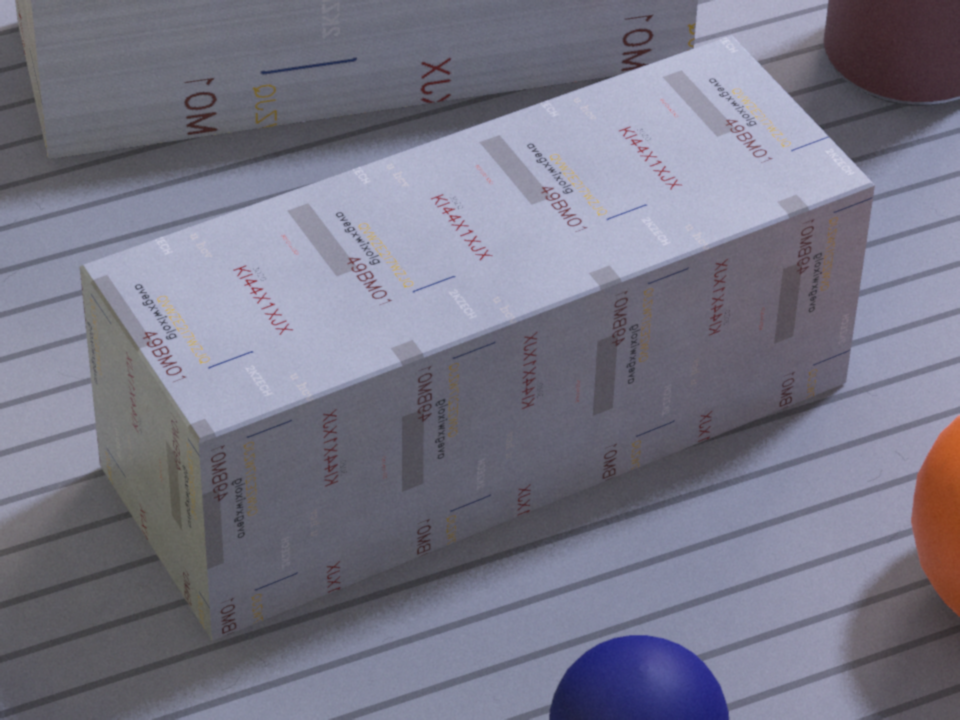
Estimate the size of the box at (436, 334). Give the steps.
Actual size ≈ 21.0 cm
Edges: (103, 470), (854, 164)
Size in pixels = √((854 − 103)² + (470 − 164)²) = 811 px
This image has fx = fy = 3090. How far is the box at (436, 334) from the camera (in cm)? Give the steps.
Depth = focal length × actual size ÷ size in pixels = 3090 × 21.0 ÷ 811 = 80.0 cm
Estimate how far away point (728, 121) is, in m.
0.803
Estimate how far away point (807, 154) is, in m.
0.795
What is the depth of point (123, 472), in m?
0.793
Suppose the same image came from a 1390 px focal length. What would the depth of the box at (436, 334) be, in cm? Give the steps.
Depth = focal length × actual size ÷ size in pixels = 1390 × 21.0 ÷ 811 = 36.0 cm
